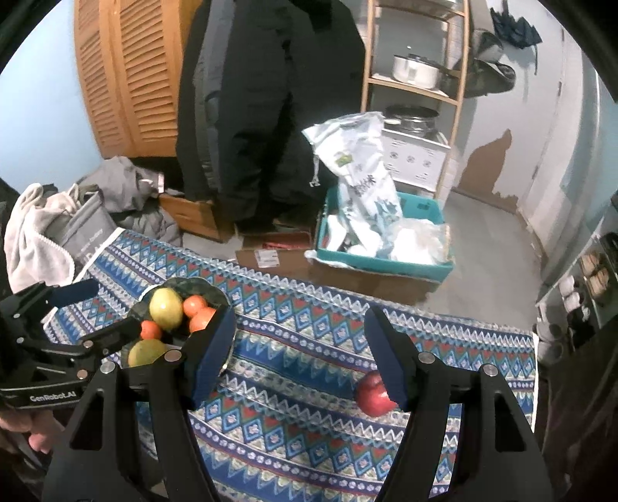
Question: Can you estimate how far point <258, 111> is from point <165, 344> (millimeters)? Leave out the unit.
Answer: 527

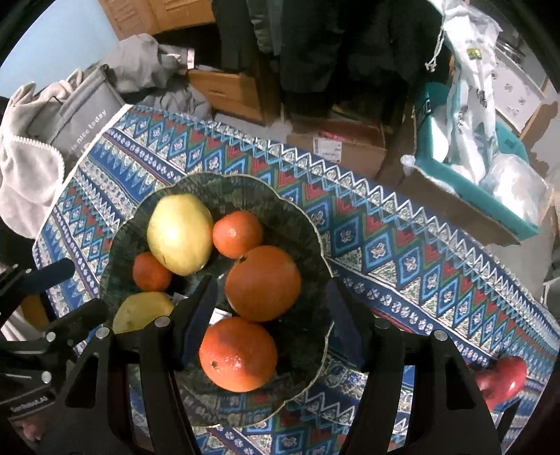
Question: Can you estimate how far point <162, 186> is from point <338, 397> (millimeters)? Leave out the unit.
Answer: 322

